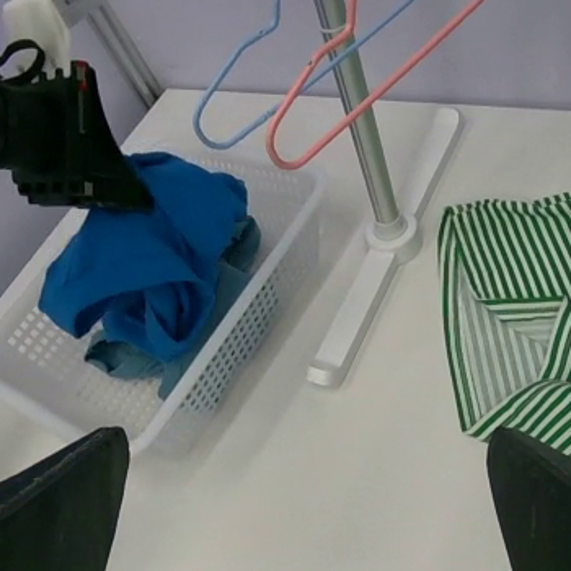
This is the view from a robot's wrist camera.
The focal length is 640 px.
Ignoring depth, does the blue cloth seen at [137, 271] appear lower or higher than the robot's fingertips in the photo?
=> The blue cloth seen at [137, 271] is higher in the photo.
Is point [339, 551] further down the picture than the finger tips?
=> Yes.
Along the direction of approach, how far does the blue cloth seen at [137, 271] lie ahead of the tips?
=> The blue cloth seen at [137, 271]: 12.1 inches.
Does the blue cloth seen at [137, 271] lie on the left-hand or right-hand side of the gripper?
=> My answer: left.
